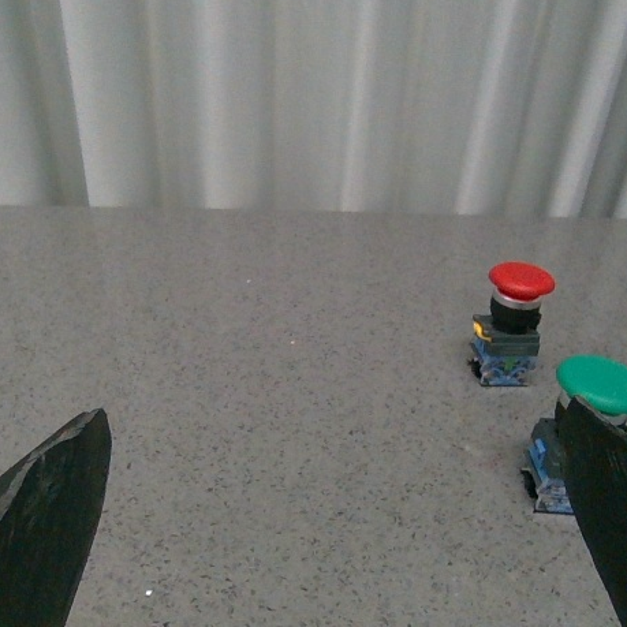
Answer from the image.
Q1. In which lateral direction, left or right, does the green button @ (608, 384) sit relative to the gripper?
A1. right

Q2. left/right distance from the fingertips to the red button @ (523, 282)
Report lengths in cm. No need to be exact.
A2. right: 14 cm

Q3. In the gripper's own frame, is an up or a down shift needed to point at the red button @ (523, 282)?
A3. down

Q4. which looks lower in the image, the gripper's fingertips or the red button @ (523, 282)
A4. the gripper's fingertips

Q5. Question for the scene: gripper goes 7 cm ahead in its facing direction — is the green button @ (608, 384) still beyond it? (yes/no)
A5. yes

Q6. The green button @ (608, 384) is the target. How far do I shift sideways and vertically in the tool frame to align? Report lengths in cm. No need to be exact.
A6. right: 14 cm and down: 9 cm

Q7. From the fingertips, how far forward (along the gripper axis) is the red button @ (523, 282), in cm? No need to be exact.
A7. 21 cm

